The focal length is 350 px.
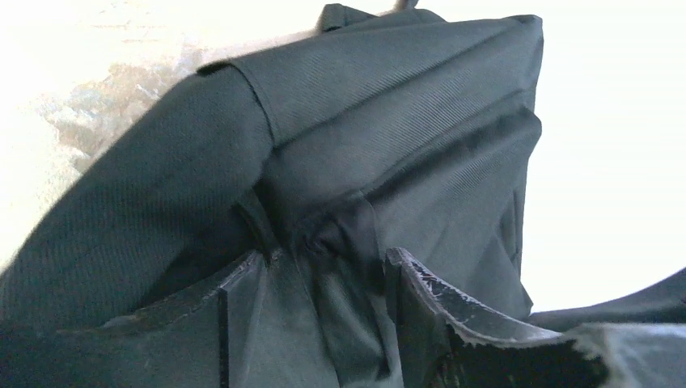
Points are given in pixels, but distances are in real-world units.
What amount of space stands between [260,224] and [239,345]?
5.1cm

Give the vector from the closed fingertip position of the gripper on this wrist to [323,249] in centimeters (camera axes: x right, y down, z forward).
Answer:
(-0.4, -0.1, 1.1)

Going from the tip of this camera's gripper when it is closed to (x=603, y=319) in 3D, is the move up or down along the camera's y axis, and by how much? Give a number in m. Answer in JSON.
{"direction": "down", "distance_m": 0.048}

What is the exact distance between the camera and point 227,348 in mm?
102

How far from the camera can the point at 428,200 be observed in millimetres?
201

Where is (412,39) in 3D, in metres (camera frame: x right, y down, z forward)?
(0.034, -0.084, 0.183)

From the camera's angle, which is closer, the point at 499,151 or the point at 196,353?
the point at 196,353

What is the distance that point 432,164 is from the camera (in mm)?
203

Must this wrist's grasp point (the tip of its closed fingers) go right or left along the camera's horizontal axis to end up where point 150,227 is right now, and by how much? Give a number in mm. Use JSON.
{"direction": "left", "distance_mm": 58}

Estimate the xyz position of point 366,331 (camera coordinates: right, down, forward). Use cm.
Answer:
(0.9, 6.4, 16.7)

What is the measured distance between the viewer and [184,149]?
0.120 metres

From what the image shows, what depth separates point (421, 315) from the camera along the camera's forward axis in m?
0.099

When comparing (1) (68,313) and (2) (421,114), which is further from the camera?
(2) (421,114)

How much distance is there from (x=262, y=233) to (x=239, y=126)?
0.046 meters

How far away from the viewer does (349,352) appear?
17.0cm

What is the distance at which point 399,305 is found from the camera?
0.136 metres

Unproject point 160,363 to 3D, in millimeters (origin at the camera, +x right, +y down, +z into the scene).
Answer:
(-36, 31, 65)

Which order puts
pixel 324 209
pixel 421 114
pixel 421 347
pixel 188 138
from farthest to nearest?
pixel 421 114
pixel 324 209
pixel 188 138
pixel 421 347

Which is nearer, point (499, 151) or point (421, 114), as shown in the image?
point (421, 114)

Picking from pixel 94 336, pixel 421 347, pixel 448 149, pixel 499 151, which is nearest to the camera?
pixel 94 336

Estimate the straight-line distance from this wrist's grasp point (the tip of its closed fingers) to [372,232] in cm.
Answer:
3.0

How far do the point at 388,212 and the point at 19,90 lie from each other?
0.152 meters

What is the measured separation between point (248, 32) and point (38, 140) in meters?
0.101

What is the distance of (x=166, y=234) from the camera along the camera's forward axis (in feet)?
0.391

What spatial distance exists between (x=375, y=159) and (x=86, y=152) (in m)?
0.121

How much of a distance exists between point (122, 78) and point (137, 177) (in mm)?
51

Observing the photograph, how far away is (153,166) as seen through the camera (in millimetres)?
115
